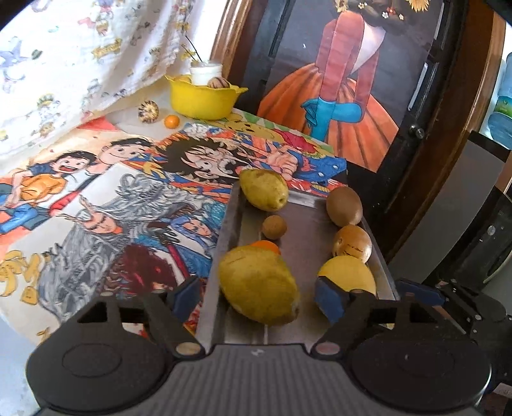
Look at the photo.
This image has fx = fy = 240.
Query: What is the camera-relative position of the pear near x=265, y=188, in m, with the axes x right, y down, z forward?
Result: (0.010, -0.040, 0.283)
